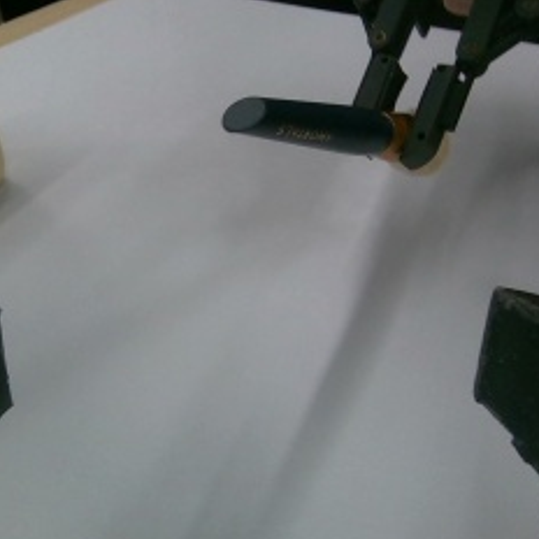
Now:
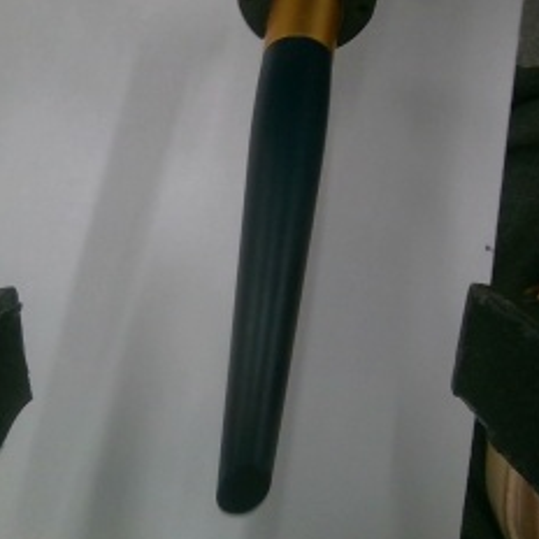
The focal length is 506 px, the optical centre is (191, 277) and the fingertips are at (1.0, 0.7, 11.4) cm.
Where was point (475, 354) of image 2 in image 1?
[499, 360]
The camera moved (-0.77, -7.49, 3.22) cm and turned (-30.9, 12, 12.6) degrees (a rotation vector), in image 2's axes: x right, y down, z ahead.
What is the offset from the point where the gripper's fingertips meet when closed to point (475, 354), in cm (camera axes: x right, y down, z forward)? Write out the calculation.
In image 1: (499, 360)
Lens distortion: small
With the camera's turn undone = (499, 360) rotated by (30.9, -12, -12.6) degrees = (368, 24)
Disparity in y = 24 - 354 = -330 px
Pixels from centre = 24 - 277 = -253 px
Depth = (focal length · move down - pixels from centre · move ahead) / disparity = (506 · (-7.49) - (-253) · 3.22) / (-330) = (-3789.94 - (-814.66)) / (-330) = -2975.28 / (-330) = 9.0 cm
Right of the camera = (x - centre x) · depth / focal length = (475 - 191) · 9.0 / 506 = 5.1 cm
Down from the camera = (y - centre y) · depth / focal length = (354 - 277) · 9.0 / 506 = 1.4 cm
Offset = (right, down, depth) - fingertips = (5.1, 1.4, 9.0) - (1.0, 0.7, 11.4) = (4.1, 0.7, -2.4) cm
Between the fingers? maybe
